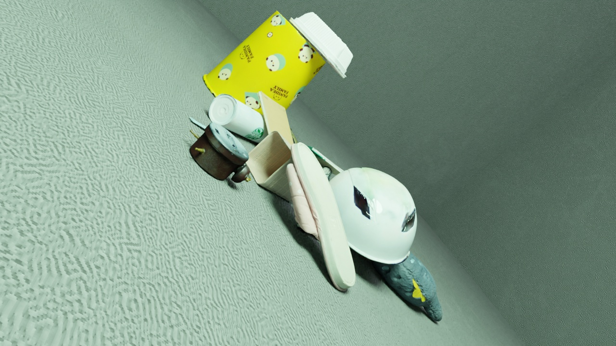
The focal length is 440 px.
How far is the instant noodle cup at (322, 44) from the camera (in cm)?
110.9
